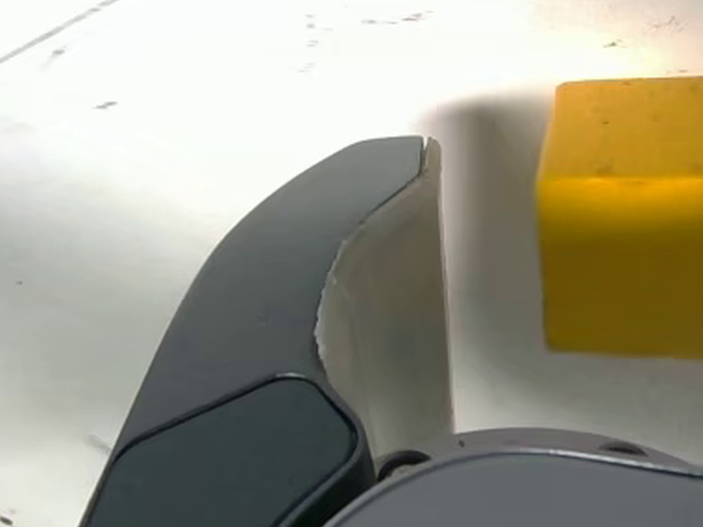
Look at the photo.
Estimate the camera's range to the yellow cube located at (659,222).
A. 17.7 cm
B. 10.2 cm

B.

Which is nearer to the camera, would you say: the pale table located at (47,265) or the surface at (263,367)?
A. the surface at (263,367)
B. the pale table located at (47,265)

A.

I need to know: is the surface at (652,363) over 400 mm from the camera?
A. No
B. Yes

A.

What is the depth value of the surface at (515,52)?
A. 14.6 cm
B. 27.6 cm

A.

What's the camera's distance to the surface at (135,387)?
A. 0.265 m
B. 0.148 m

A.

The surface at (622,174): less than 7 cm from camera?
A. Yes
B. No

B.

